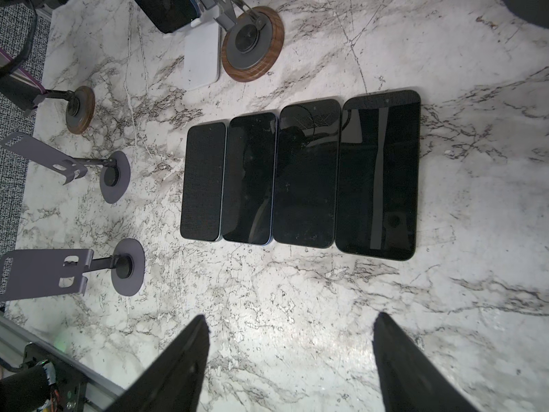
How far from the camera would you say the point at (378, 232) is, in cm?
20.8 cm
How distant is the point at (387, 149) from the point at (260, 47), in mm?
197 mm
